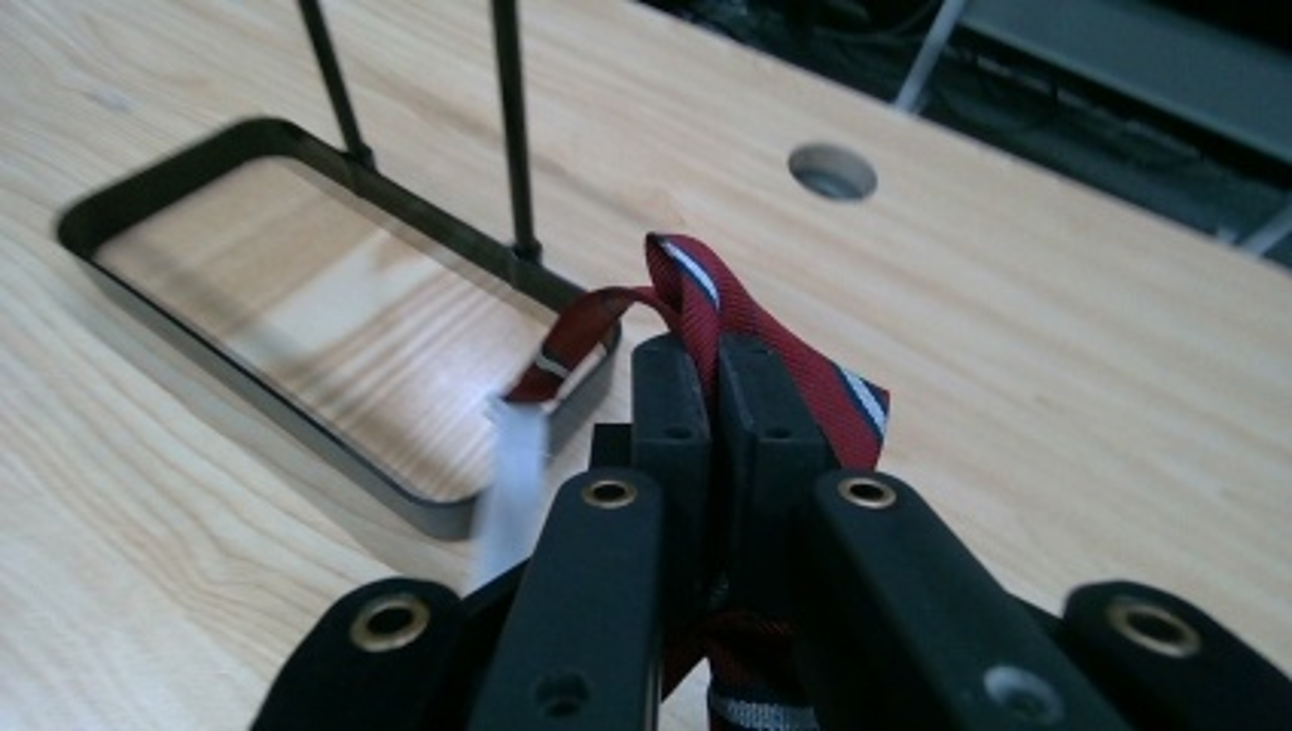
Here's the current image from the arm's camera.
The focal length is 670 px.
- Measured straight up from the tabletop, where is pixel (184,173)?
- 2.0 cm
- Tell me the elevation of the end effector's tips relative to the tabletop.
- 12.1 cm
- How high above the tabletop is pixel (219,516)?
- 0.0 cm
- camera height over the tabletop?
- 21.4 cm
